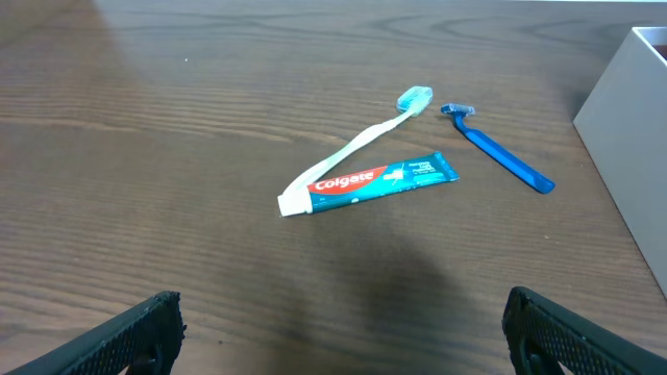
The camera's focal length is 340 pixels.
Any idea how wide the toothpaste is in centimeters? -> It's about 2.2 cm across.
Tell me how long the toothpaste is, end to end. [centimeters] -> About 14.3 cm.
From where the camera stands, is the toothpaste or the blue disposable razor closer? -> Going with the toothpaste.
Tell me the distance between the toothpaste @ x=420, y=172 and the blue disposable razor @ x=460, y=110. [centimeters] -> I'd say 9.4 cm.
